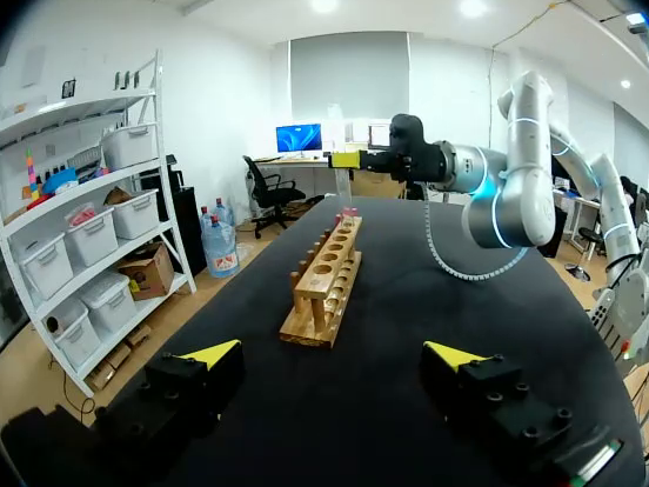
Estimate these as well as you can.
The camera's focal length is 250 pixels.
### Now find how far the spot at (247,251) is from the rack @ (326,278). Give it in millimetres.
Just about 2112 mm.

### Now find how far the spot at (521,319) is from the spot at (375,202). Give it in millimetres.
Just about 670 mm.

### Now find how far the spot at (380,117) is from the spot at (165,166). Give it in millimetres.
Just about 2333 mm.

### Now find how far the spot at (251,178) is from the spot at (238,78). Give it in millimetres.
Just about 1276 mm.

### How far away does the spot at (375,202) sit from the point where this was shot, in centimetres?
Close to 88.5 cm.

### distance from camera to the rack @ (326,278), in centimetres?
About 27.1 cm.

